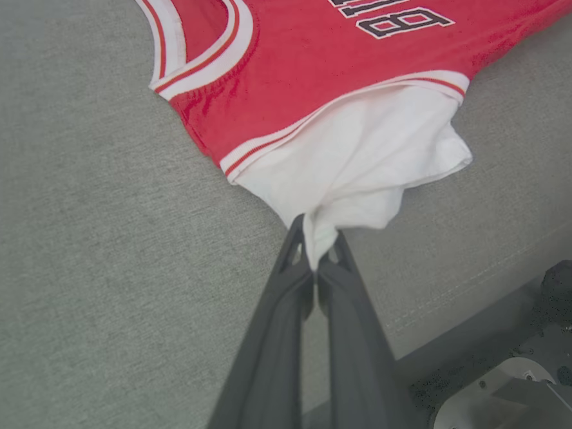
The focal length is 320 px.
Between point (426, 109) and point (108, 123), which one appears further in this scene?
point (108, 123)

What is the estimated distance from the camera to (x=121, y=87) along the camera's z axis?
0.236 m

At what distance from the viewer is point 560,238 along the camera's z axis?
0.768ft

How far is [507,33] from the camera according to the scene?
0.224m

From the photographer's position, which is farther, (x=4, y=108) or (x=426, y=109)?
(x=4, y=108)

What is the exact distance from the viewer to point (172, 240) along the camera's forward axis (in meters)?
0.206

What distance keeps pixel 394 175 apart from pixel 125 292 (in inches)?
6.54

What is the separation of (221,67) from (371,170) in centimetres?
14.5

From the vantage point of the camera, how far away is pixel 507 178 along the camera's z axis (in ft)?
0.735

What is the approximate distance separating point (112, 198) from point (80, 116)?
68mm

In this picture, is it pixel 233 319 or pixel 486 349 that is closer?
pixel 233 319

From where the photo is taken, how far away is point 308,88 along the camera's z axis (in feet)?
0.751

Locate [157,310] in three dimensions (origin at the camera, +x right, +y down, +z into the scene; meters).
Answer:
(-0.073, 0.055, 0.196)

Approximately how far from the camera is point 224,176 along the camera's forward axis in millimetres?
216

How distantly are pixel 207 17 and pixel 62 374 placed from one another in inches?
10.19

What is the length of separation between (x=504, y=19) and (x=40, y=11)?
0.387 metres

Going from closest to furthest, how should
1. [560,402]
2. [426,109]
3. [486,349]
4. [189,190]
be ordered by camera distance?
1. [426,109]
2. [189,190]
3. [560,402]
4. [486,349]

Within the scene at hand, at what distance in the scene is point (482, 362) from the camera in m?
0.393

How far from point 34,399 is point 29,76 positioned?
21.5 cm

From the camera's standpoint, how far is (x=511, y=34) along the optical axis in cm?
22.4

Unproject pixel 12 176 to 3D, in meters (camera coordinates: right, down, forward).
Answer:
(-0.173, -0.025, 0.218)

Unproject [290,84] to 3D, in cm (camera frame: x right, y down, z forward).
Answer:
(0.3, -9.6, 23.0)

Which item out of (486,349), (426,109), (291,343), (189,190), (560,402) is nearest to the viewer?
(291,343)
